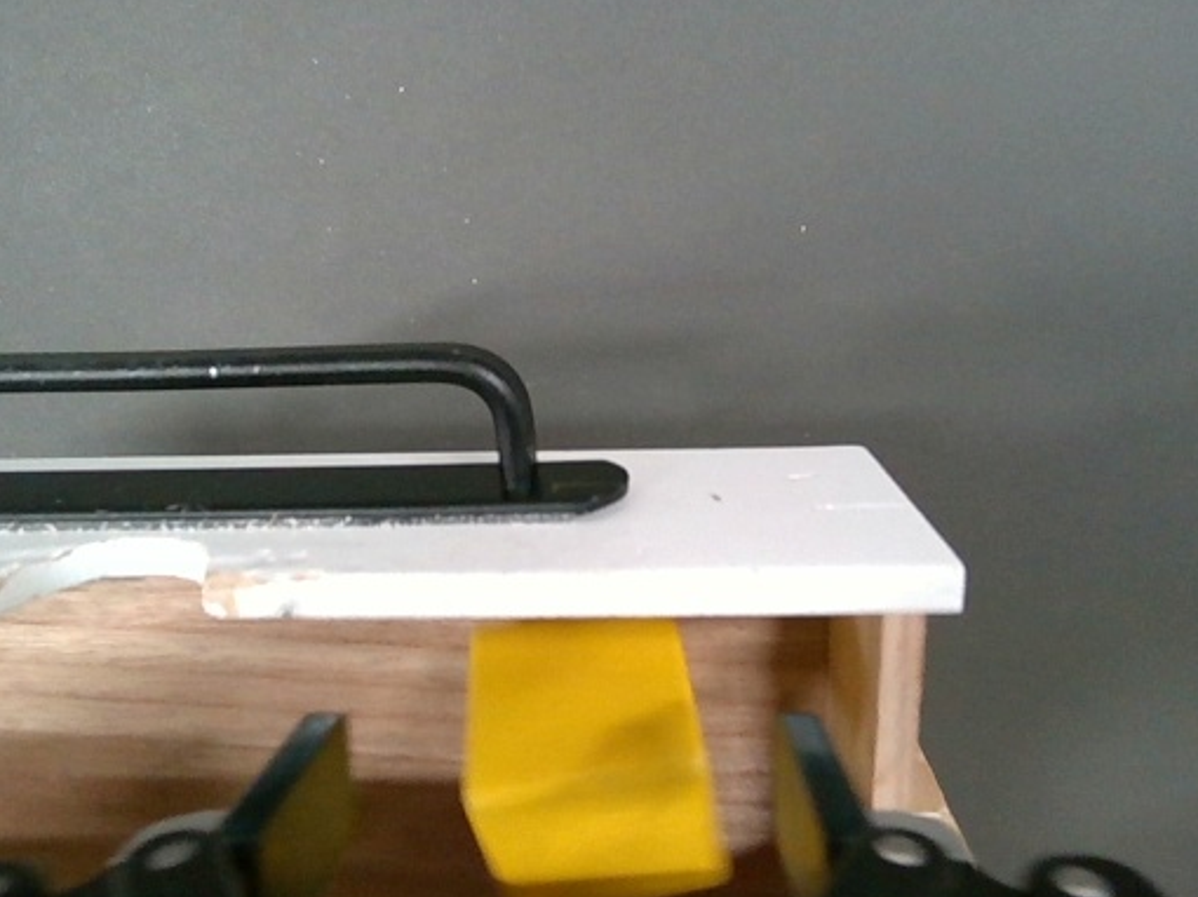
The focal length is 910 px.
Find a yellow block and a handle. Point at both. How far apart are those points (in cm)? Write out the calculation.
Yellow block: at (588, 799), depth ≈ 18.2 cm
Handle: at (452, 365), depth ≈ 19.9 cm
Gap across the image ≈ 9.4 cm
Depth gap = 19.9 - 18.2 = 1.7 cm
Distance = √(gap across the image² + depth gap²) = √(9.4² + 1.7²) = 9.6 cm
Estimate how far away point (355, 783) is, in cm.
25.5
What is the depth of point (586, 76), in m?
0.31
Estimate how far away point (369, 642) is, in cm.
24.7
